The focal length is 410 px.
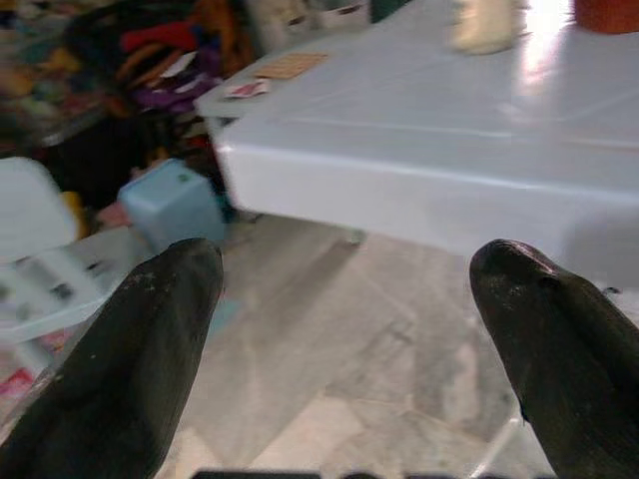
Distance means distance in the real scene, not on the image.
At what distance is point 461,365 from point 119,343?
947 millimetres

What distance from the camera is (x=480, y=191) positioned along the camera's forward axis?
16.8 centimetres

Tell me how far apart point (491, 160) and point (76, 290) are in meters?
0.918

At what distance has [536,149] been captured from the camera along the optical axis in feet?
0.563

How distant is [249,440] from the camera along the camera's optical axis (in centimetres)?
87.5

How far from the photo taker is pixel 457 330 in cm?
97.0

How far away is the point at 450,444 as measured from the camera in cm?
79.3

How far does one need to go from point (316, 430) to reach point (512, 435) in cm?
38.9

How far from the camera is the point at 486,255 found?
0.098 m

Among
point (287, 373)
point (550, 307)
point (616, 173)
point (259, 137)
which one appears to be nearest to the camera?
point (550, 307)

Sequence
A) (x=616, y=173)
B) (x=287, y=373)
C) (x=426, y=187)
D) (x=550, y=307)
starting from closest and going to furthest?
1. (x=550, y=307)
2. (x=616, y=173)
3. (x=426, y=187)
4. (x=287, y=373)

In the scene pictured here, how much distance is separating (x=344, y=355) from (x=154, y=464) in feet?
3.105

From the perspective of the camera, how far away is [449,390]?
0.867 meters

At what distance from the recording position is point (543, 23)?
0.295 meters

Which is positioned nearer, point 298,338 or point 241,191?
point 241,191

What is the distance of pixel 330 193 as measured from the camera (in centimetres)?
21.1

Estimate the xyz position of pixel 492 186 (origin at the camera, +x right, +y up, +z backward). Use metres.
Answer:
(0.069, 0.022, -0.164)

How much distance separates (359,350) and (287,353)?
0.183m

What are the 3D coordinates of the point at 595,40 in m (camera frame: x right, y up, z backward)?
(0.170, 0.124, -0.252)

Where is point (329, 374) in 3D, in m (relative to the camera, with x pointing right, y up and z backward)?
(0.020, -0.314, -0.950)

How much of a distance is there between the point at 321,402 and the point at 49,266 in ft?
2.058

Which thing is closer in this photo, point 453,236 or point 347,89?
point 453,236
